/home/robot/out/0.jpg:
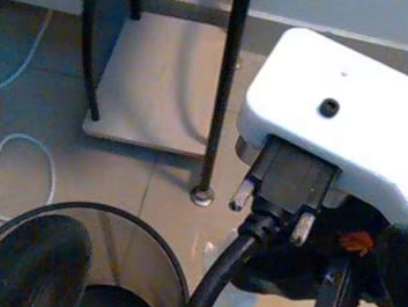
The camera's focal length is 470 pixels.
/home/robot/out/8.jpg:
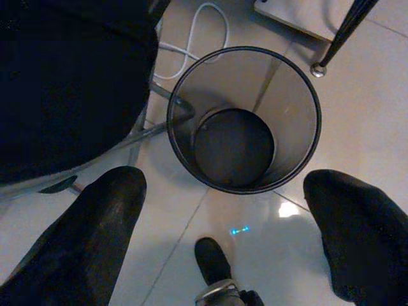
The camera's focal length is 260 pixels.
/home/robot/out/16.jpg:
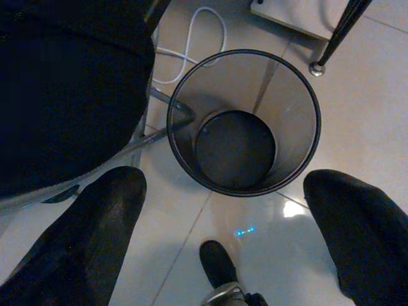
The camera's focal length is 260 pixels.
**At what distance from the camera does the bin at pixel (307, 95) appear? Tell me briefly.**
436 mm.

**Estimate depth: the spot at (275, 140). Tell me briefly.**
Close to 684 mm.

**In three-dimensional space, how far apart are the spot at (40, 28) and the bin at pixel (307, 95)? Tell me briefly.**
I'd say 391 mm.

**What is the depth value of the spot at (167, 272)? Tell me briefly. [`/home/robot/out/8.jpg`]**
The spot at (167, 272) sits about 647 mm away.

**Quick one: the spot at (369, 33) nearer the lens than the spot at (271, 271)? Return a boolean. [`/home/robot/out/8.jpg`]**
false

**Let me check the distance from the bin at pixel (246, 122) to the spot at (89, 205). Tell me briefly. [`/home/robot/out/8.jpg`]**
The distance is about 661 mm.

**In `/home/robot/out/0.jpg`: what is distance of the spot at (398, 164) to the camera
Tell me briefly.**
About 135 mm from the camera.

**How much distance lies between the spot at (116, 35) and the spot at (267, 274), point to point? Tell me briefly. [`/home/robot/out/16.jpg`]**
The distance is about 626 mm.

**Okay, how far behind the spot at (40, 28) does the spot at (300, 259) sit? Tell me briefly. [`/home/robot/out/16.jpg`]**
Around 466 mm, I think.

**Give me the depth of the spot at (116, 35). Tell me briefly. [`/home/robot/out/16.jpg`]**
About 199 mm from the camera.

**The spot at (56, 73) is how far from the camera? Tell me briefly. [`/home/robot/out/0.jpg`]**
Maybe 972 mm.

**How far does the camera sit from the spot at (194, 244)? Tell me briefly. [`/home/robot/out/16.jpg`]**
Estimated at 659 mm.

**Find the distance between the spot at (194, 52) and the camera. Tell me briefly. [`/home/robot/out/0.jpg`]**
About 962 mm from the camera.

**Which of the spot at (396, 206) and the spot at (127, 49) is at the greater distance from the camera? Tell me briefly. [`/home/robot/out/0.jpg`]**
the spot at (127, 49)

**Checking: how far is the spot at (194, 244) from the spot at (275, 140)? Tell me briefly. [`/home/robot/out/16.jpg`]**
About 344 mm apart.

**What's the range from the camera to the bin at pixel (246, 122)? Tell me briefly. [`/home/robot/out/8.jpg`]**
708 mm.

